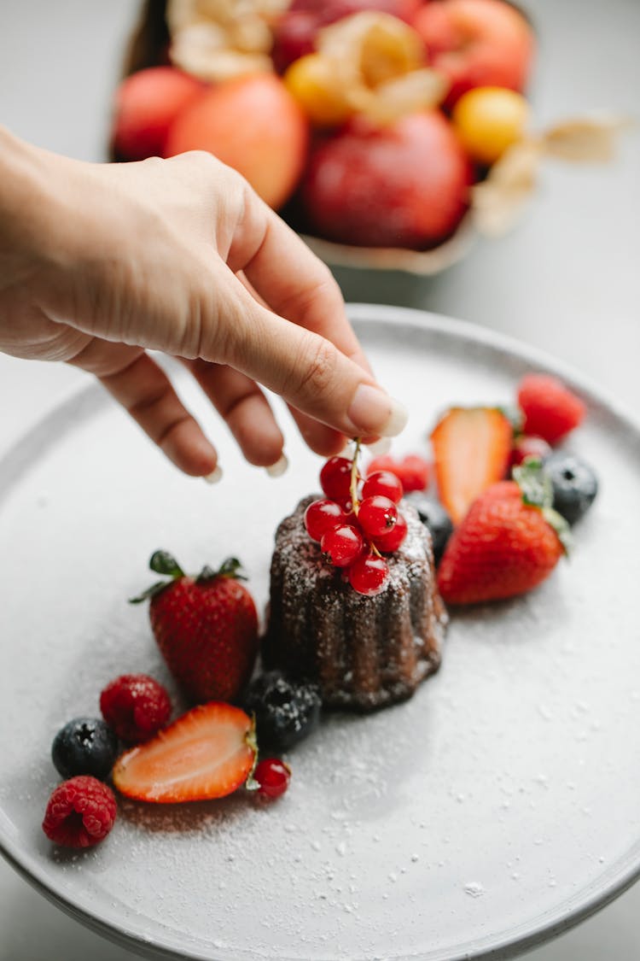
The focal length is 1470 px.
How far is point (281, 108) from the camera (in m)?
0.487
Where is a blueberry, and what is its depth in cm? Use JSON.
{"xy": [282, 709], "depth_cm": 37.0}
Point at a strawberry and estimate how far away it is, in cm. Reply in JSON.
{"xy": [205, 628], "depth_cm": 37.6}
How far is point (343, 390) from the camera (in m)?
0.344
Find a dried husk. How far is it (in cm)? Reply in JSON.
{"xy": [529, 161], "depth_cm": 49.1}
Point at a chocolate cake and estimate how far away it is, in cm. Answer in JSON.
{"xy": [354, 620], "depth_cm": 37.7}
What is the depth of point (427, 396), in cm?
45.7
